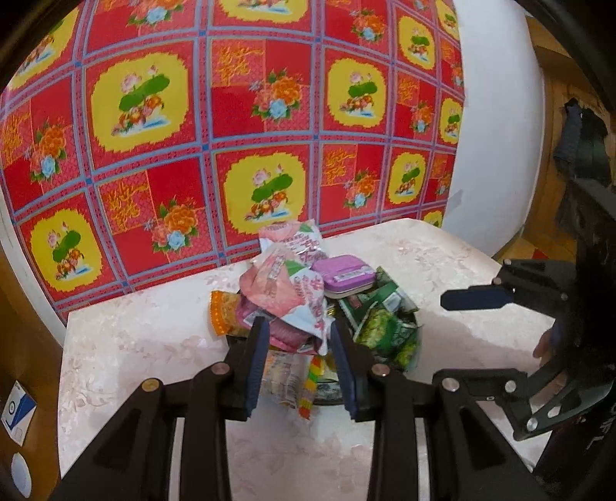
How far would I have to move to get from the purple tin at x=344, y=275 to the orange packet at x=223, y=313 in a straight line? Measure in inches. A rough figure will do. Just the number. 4
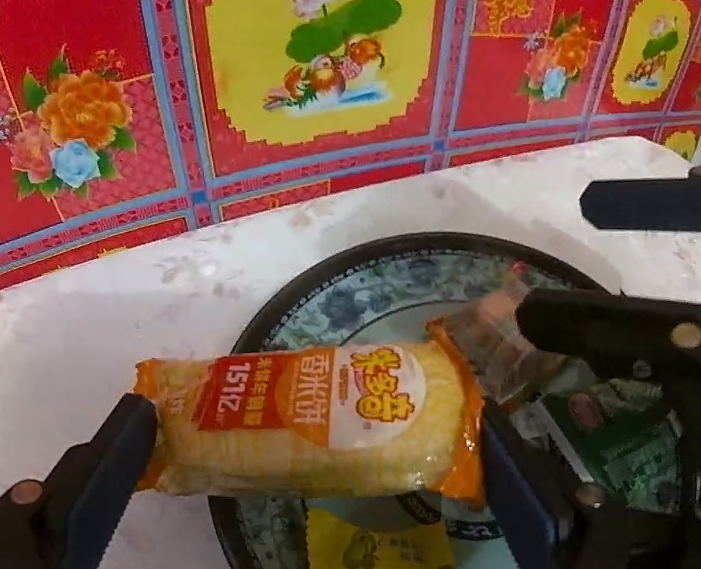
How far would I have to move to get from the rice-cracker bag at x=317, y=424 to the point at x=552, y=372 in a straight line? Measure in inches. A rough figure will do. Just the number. 4
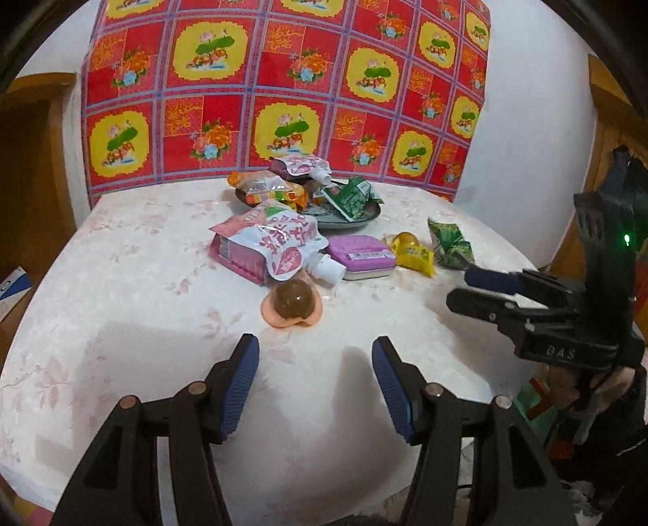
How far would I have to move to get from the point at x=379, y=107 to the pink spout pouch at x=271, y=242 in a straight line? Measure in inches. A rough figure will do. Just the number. 16
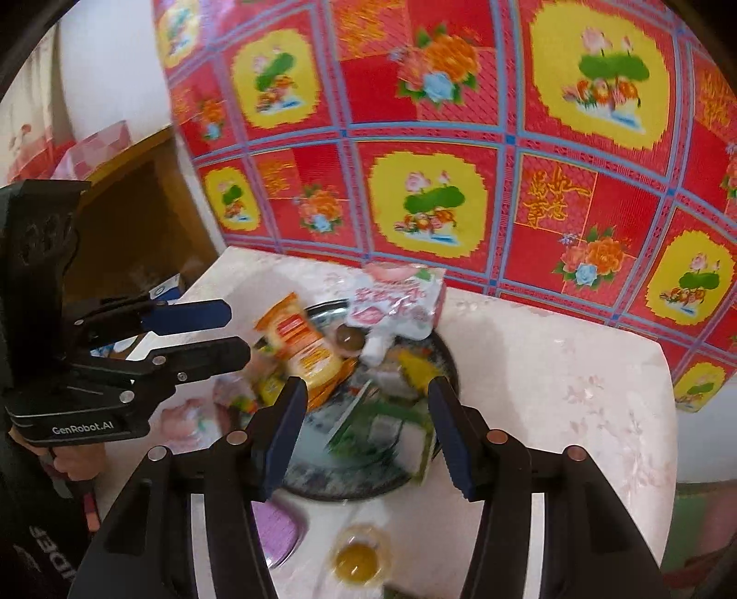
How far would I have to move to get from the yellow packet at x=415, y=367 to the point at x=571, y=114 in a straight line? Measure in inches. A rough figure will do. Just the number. 9
